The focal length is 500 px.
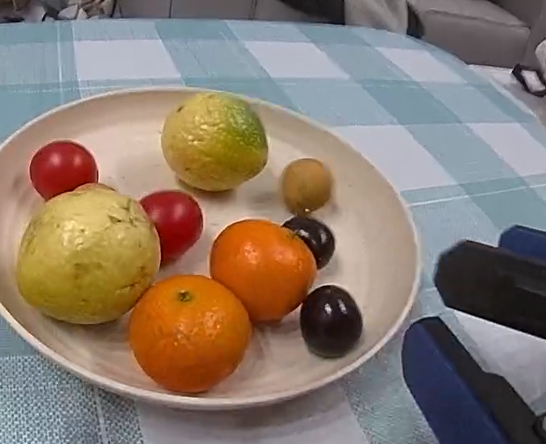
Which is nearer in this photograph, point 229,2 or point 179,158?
point 179,158

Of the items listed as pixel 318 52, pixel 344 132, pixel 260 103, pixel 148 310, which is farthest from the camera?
pixel 318 52

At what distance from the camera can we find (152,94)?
0.271 m

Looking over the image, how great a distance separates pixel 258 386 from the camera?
0.561 feet

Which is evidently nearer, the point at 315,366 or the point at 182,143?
the point at 315,366

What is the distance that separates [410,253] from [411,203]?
8.2 centimetres

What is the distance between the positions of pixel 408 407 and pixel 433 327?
3.42 inches

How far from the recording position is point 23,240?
0.496 ft

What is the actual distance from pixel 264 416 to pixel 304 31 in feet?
1.354

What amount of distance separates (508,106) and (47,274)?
17.93 inches

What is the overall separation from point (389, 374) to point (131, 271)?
0.111m

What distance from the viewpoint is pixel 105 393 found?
6.32 inches

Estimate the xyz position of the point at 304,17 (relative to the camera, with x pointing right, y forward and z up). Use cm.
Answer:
(7.7, 100.1, 43.4)

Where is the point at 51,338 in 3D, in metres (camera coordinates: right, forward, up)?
(-0.077, 0.160, -0.043)

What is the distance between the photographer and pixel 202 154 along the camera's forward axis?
0.220m

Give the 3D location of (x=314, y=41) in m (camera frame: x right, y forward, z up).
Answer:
(0.045, 0.466, 0.176)

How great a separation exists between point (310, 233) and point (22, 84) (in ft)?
0.766

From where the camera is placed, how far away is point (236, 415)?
16.6 cm

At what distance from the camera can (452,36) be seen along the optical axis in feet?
4.076

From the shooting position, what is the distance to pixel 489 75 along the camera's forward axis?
2.662 ft

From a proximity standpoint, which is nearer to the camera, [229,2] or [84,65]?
[84,65]

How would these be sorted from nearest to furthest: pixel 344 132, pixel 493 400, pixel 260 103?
pixel 493 400, pixel 260 103, pixel 344 132

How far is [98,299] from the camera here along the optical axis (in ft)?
0.494
